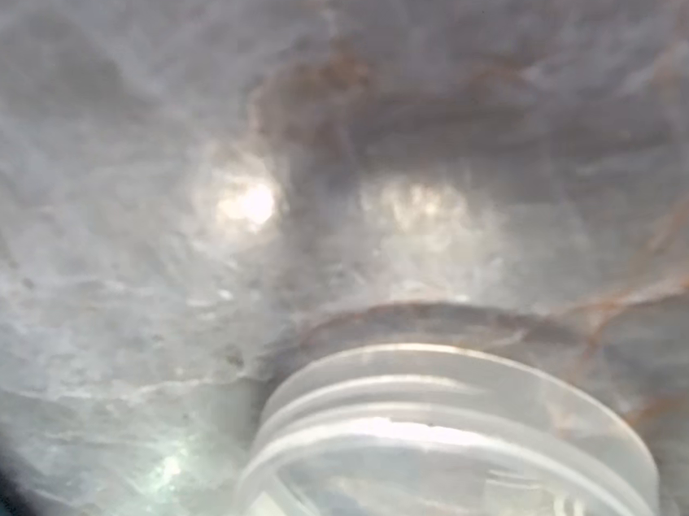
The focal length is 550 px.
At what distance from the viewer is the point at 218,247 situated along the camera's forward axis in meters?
0.07

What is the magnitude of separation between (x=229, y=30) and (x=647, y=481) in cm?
7.5

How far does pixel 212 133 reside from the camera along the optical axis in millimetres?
62

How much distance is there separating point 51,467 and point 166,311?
0.07 m

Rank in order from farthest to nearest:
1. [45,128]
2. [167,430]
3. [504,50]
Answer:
[167,430] > [45,128] > [504,50]

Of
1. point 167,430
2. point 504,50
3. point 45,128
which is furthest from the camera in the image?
point 167,430

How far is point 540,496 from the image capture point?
0.09 m

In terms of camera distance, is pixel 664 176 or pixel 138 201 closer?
pixel 664 176

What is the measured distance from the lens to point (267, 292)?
0.08m

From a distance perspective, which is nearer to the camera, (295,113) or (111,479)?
(295,113)

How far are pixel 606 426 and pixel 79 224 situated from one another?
0.07 metres

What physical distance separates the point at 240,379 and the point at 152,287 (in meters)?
0.02

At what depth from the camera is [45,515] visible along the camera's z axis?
0.486 feet

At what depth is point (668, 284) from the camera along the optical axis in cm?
5.7

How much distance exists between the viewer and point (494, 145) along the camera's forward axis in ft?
0.17

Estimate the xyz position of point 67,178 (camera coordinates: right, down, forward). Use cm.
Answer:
(-3.3, -0.9, 7.2)

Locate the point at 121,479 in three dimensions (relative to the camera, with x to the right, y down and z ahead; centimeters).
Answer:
(-4.6, 4.4, 12.4)

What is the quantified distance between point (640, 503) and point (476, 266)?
0.04m

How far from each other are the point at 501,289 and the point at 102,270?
0.180 feet

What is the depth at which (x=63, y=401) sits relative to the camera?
0.356 feet

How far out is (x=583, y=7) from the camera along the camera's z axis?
43 millimetres

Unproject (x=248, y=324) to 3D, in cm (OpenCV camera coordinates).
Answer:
(-1.3, 0.9, 8.1)
